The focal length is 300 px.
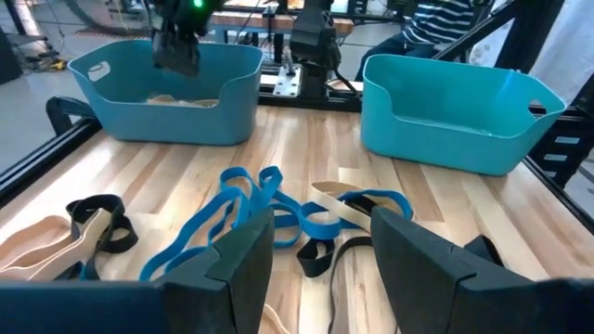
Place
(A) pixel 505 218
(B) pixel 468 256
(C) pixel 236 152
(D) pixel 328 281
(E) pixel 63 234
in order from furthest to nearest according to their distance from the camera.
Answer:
(C) pixel 236 152
(A) pixel 505 218
(E) pixel 63 234
(D) pixel 328 281
(B) pixel 468 256

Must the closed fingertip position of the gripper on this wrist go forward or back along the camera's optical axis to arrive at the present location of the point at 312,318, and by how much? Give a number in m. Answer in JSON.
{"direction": "forward", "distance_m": 0.159}

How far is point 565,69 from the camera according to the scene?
230.3 cm

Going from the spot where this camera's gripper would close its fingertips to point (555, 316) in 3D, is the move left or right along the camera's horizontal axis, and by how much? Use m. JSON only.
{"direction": "right", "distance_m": 0.024}

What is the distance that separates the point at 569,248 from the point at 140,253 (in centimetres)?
49.0

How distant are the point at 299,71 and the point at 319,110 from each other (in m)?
0.17

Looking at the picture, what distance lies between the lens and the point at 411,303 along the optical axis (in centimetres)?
7.7

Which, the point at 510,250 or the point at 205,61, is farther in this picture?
the point at 205,61

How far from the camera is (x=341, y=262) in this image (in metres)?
0.32

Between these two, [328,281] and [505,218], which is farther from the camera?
[505,218]

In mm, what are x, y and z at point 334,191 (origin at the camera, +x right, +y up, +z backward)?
(49, -30, -412)

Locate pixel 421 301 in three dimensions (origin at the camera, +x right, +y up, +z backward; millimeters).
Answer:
(30, -32, -73)

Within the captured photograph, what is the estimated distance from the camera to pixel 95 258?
307 millimetres

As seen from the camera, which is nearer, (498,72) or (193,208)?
(193,208)

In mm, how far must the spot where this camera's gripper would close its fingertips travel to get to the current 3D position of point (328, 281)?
213

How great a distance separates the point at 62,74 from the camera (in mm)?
3077

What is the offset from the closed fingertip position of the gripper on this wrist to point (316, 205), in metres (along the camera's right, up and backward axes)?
(0.012, -0.024, -0.257)

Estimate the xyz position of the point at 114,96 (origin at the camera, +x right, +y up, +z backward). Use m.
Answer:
(-0.324, 0.128, -0.525)

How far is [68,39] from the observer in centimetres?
393.2

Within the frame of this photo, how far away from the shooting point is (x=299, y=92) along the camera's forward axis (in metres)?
0.63

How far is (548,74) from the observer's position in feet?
8.00

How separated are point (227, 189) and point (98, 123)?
12.23 inches

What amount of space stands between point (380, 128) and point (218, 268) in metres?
0.43

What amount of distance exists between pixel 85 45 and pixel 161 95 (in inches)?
168.71

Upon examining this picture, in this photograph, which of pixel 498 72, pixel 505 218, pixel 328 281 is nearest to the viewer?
pixel 328 281

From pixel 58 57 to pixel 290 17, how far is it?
336.6 cm

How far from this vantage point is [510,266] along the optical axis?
12.89 inches
